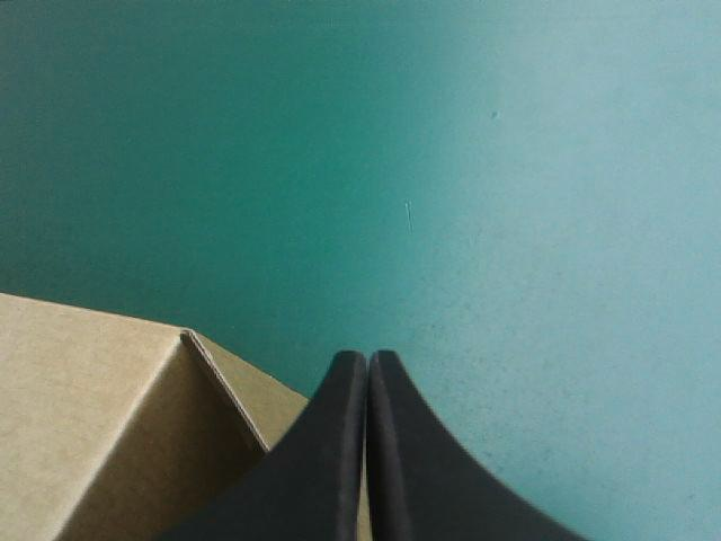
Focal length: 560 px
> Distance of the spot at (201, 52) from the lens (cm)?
~50.8 centimeters.
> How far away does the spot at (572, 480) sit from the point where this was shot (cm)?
~28.4 centimeters.
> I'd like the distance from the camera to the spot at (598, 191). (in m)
~0.346 meters.
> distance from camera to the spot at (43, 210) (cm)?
~47.7 centimeters.
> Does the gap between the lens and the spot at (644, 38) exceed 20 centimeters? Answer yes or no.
Yes.
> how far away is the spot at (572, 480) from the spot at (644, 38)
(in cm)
~29.0 centimeters.
